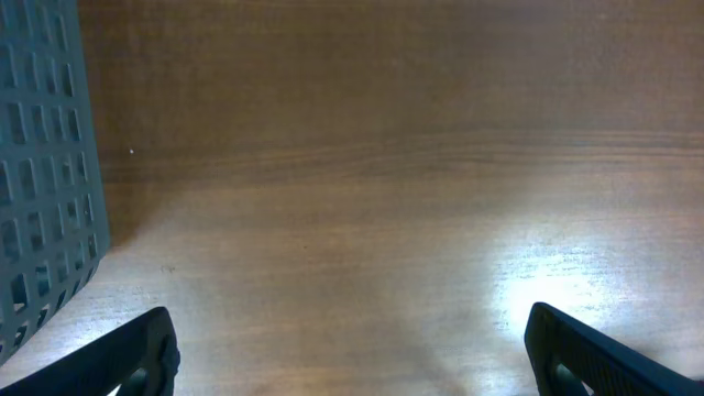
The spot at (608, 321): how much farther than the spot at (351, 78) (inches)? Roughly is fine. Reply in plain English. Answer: Close to 3 in.
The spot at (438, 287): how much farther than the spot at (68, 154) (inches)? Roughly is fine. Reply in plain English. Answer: Close to 4 in.
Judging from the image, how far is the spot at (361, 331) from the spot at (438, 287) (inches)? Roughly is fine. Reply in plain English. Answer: My estimate is 4 in.
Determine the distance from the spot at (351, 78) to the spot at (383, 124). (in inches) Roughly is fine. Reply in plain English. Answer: I'd say 2 in.
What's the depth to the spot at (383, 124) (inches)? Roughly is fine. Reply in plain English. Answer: About 15 in from the camera.
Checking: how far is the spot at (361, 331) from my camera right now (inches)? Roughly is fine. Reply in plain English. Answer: Close to 16 in.
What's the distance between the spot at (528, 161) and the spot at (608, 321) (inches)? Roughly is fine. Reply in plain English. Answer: Best guess: 9 in.
